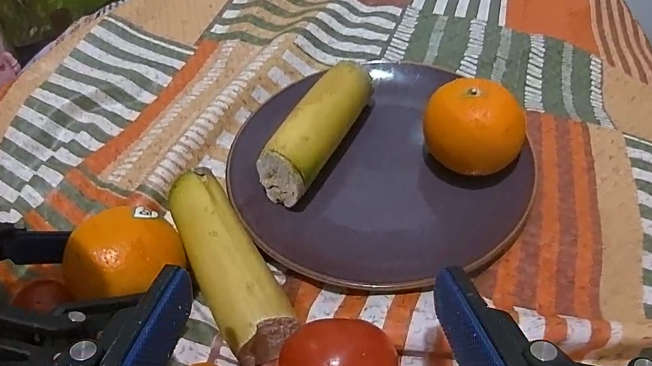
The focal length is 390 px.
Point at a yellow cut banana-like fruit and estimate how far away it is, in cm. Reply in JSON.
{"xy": [295, 154], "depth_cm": 21.8}
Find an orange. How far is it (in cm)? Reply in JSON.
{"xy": [473, 120], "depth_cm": 20.2}
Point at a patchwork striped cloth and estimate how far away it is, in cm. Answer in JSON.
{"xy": [627, 262], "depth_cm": 16.8}
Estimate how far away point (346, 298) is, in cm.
17.9
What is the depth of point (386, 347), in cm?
13.6
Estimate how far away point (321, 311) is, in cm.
17.4
